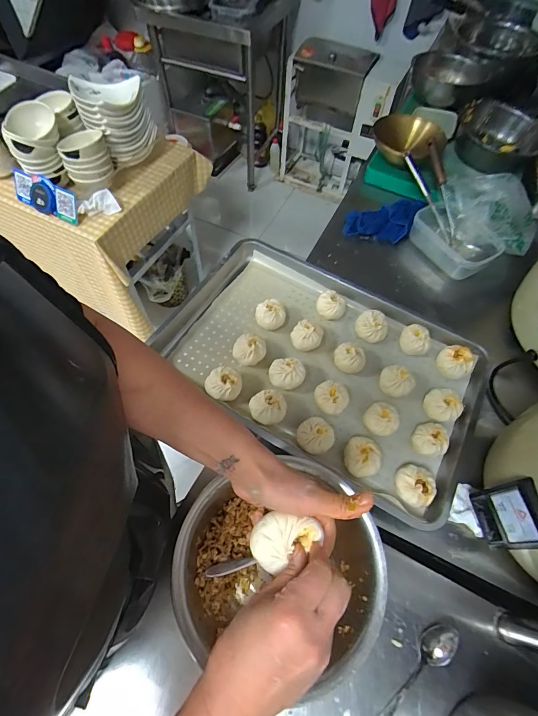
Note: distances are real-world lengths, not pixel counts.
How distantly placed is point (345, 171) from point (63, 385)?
7.175 ft

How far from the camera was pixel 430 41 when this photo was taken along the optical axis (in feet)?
5.79

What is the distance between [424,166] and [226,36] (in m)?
1.21

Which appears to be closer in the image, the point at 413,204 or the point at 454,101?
the point at 413,204

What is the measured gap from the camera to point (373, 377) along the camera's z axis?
2.250ft

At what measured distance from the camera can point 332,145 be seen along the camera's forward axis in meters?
1.99

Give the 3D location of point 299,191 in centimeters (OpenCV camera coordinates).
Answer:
(19.3, -103.1, 217.0)

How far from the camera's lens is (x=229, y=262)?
773 millimetres

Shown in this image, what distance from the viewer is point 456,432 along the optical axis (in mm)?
637

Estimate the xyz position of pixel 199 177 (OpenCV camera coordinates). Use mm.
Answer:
(-253, -664, 1286)

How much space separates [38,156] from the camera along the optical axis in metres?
0.94

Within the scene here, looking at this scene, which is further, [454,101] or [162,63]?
[162,63]

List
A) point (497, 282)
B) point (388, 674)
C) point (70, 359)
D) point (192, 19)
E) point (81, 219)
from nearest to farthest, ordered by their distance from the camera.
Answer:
point (70, 359) → point (388, 674) → point (497, 282) → point (81, 219) → point (192, 19)

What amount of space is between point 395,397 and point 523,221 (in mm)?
528

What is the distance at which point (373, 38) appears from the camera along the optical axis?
1.84m

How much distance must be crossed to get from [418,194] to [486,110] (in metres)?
0.39

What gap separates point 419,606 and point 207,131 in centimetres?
227.5

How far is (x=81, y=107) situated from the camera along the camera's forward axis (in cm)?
98.6

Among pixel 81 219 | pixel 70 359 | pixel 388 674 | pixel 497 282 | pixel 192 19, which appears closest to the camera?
pixel 70 359

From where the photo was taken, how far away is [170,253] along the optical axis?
5.017 ft

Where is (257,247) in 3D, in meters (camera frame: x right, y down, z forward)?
(-0.027, -0.254, 0.801)

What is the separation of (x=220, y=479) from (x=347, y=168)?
2.04m

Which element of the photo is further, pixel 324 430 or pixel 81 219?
pixel 81 219
